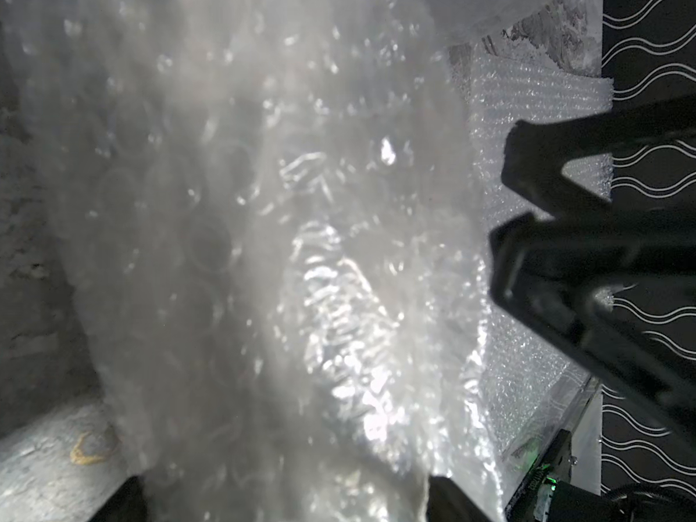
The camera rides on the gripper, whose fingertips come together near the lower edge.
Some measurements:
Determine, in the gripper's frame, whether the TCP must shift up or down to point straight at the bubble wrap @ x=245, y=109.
Move the gripper up.
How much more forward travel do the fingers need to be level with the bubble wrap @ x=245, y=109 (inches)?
Close to 0.6 in.
